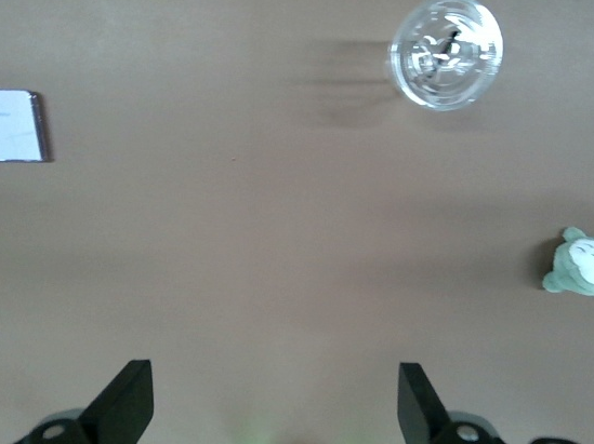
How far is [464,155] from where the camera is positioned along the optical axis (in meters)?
0.535

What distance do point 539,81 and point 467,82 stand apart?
201 mm

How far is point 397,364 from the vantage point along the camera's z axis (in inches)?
24.54

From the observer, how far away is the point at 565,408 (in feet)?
2.109

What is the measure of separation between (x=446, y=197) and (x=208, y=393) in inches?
17.93

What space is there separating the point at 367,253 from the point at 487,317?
0.675 feet

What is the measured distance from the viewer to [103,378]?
25.04 inches

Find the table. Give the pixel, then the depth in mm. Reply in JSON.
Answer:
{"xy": [274, 413], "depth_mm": 650}

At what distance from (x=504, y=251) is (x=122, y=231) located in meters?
0.524

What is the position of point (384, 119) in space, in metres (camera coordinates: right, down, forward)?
(0.110, -0.130, 0.524)

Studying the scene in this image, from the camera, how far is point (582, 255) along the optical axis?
0.513 meters

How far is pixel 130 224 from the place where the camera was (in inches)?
22.31

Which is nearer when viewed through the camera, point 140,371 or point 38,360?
point 140,371

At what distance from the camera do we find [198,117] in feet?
1.727

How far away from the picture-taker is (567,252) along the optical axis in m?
0.526

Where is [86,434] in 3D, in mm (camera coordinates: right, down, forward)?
(-56, 57, 112)

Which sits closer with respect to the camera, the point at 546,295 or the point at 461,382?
the point at 546,295

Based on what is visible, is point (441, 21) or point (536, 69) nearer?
point (441, 21)
